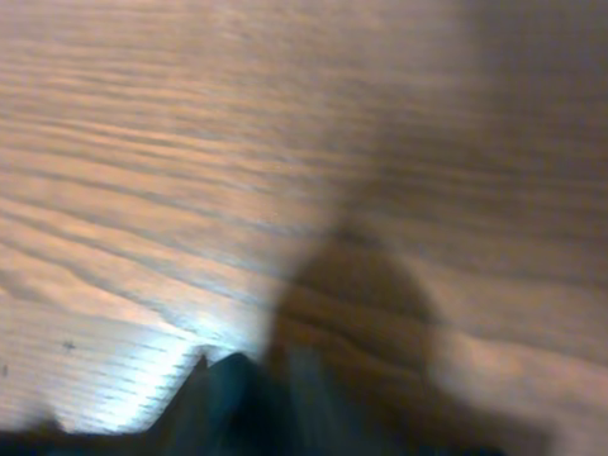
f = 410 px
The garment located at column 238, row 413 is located 9.6 cm from the end effector's fingertips.
